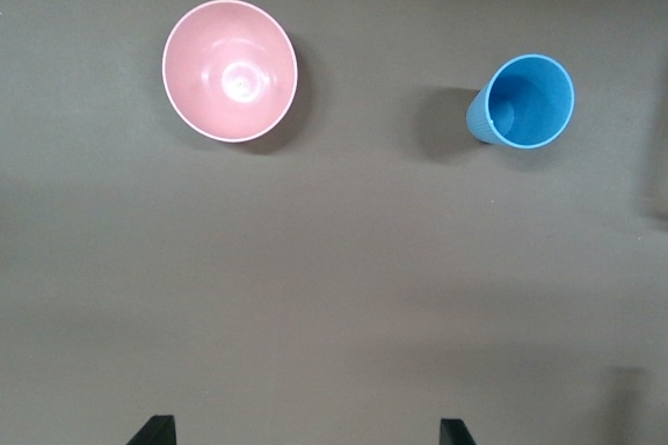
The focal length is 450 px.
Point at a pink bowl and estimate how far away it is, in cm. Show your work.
Pixel: (229, 55)
Edge pixels: (162, 71), (296, 71)
Size in the image = 296 − 162 = 134 px
Physical size ≈ 13.6 cm
Distance from the camera = focal length × physical size ÷ size in the image = 450 × 13.6 ÷ 134 = 45.7 cm
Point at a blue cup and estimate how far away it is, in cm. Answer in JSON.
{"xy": [522, 109], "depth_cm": 48.6}
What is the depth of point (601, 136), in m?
0.514
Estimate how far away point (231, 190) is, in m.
0.522
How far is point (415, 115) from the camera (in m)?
0.509
